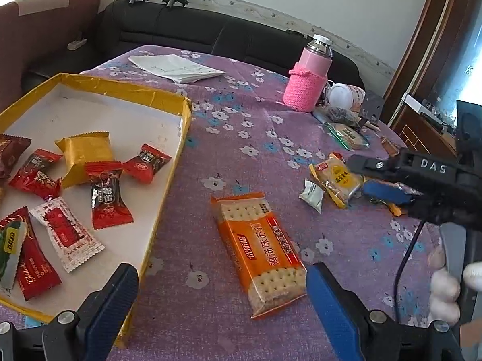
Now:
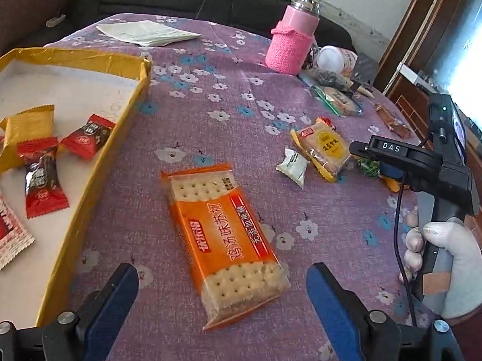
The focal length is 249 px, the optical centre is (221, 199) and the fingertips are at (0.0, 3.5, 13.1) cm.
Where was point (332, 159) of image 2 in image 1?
[343, 189]
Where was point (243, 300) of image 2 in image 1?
[281, 295]
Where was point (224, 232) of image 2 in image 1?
[265, 245]
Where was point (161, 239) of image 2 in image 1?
[213, 250]
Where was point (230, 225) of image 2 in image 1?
[269, 239]
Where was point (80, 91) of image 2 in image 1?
[127, 120]
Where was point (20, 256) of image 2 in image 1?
[91, 260]
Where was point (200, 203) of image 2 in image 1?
[244, 223]
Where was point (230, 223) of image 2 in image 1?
[268, 238]
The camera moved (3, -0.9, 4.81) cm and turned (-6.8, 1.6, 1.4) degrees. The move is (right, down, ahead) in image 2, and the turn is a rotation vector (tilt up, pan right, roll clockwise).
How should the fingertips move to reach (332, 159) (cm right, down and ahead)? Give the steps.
In image 1: (343, 189)
Lens distortion: too large to triangulate
Depth by eye ≈ 26.4 cm
Right of the camera ≈ 12.7 cm
Down from the camera ≈ -4.5 cm
Offset = (right, down, depth) - fingertips = (12.7, -4.5, 26.4) - (0.0, 3.5, 13.1) = (12.7, -8.0, 13.3) cm
If I closed now, would that point be between the fingertips? no
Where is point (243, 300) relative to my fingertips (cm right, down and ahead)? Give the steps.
In image 1: (281, 295)
Lens distortion: small
With the camera's turn undone = (281, 295) rotated by (6.8, -1.6, -1.4) degrees = (273, 261)
Disparity in y = 261 - 300 = -39 px
Pixels from centre = 261 - 199 = 62 px
Depth = (focal length × move down - pixels from centre × move ahead) / disparity = (249 × (-0.9) - 62 × 4.81) / (-39) = (-224.1 - 298.22) / (-39) = -522.32 / (-39) = 13.4 cm
Right of the camera ≈ 1.2 cm
Down from the camera ≈ 5.8 cm
Offset = (right, down, depth) - fingertips = (1.2, 5.8, 13.4) - (0.0, 3.5, 13.1) = (1.2, 2.3, 0.3) cm
If I closed now, would that point be between the fingertips? no
